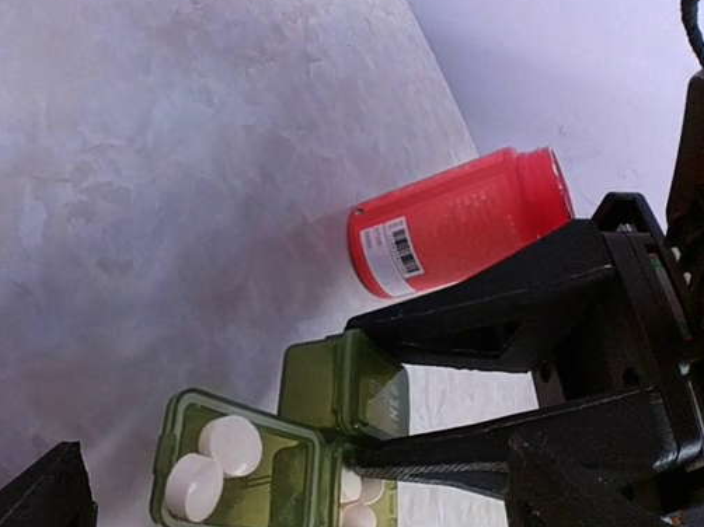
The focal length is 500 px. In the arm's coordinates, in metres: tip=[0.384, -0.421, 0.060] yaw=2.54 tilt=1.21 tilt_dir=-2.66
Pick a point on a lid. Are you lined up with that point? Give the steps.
Lid: at (267, 506)
Going straight down, the gripper lands at: (272, 472)
Offset right in the picture ≈ -0.001 m
Offset up in the picture ≈ -0.008 m
Picture right, in the arm's axes = (cos(yaw), sin(yaw)) = (cos(2.54), sin(2.54)) = (-0.824, 0.566)
Picture up, in the arm's axes = (-sin(yaw), cos(yaw)) = (-0.566, -0.824)
Move = offset right × picture right + offset up × picture up = -0.001 × (-0.824, 0.566) + (-0.008) × (-0.566, -0.824) = (0.005, 0.006) m
Goal = tip + move = (0.384, -0.421) + (0.005, 0.006) = (0.389, -0.415) m
Length of the move = √(0.005² + 0.006²) = 0.008 m
Lined up (within 0.02 m)? 0.008 < 0.02, so yes
